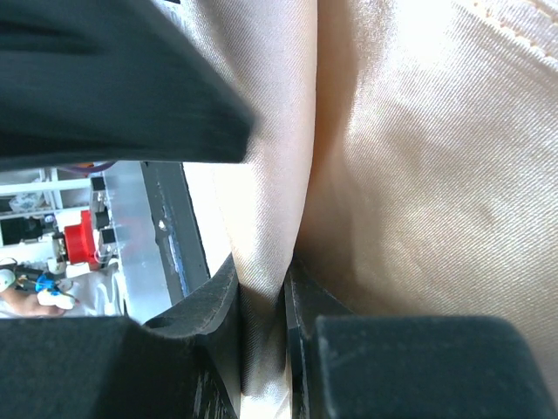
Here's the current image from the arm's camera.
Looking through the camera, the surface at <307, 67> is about 9.4 cm away.
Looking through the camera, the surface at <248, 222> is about 9.6 cm away.
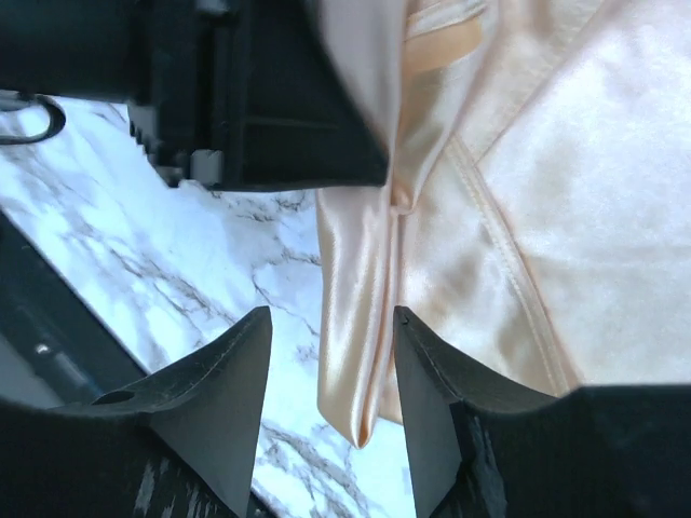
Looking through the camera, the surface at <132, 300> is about 30.9 cm away.
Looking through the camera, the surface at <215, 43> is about 11.9 cm away.
